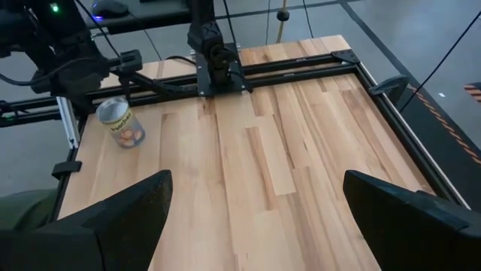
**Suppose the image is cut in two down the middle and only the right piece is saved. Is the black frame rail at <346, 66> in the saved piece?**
yes

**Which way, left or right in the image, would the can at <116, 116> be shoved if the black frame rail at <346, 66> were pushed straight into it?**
left

